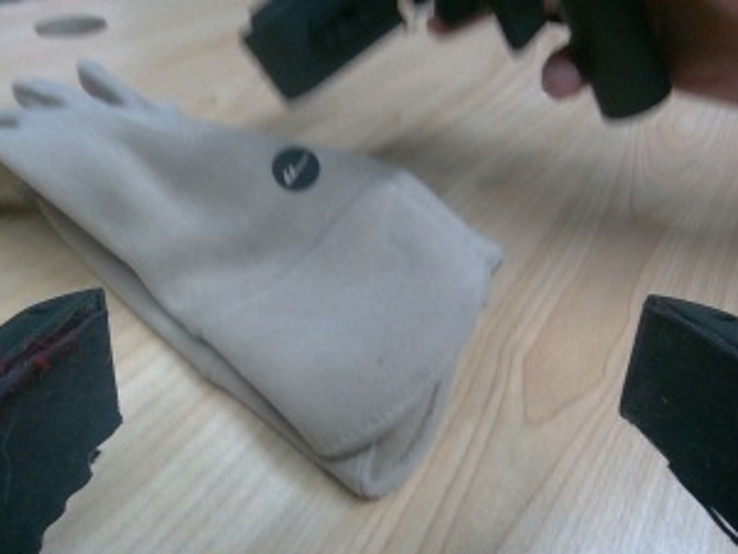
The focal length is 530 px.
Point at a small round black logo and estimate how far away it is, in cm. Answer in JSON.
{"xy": [295, 165], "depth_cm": 16.9}
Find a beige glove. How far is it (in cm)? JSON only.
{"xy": [285, 253], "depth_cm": 16.8}
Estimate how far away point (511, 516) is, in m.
0.131
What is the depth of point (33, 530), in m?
0.068
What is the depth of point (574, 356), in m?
0.169
